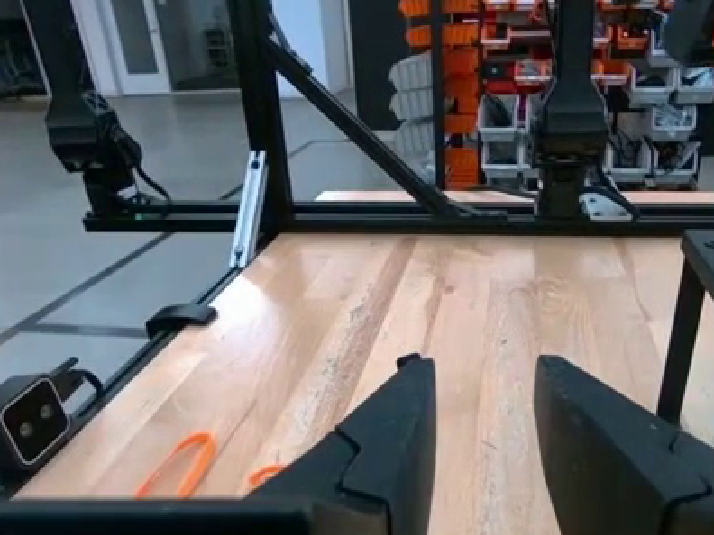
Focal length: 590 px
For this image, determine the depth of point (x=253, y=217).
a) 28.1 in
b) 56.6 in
a)
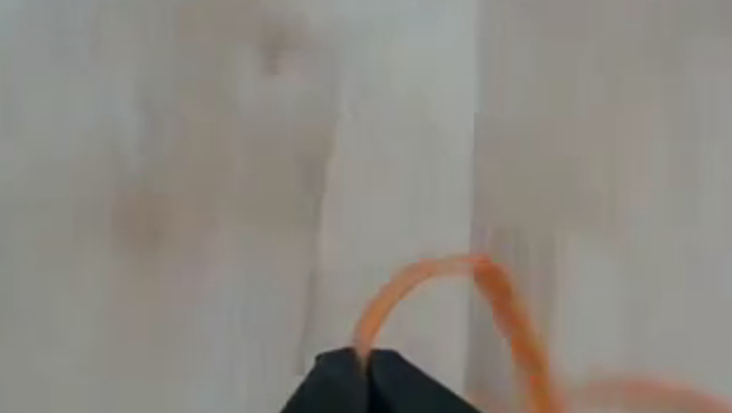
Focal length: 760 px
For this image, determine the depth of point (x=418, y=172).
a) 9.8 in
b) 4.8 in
a)
